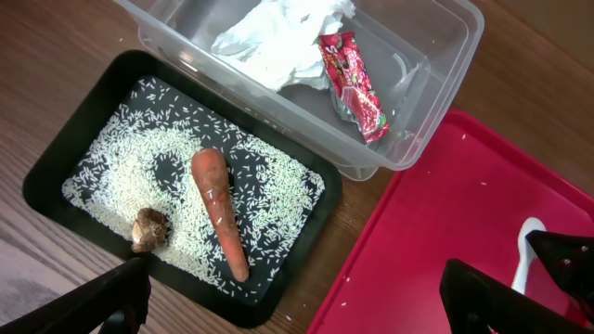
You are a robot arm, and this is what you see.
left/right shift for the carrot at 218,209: Left: 8 centimetres
